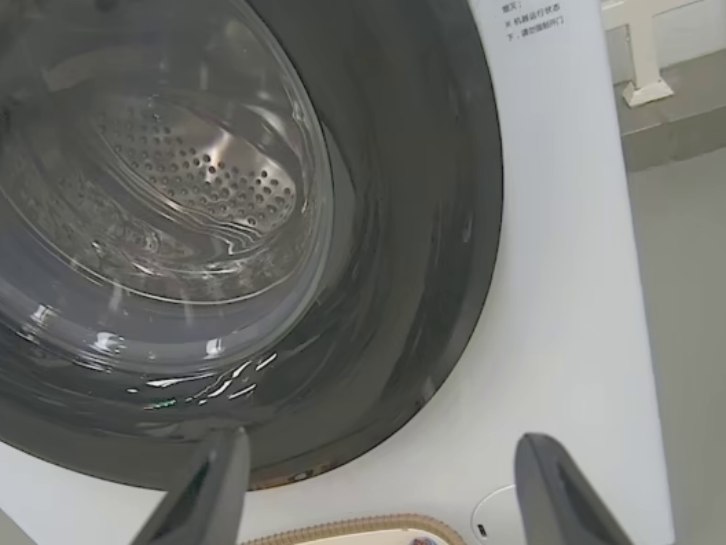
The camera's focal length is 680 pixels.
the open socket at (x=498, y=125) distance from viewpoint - Not visible.
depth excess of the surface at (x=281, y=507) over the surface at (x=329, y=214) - 0.146 m.
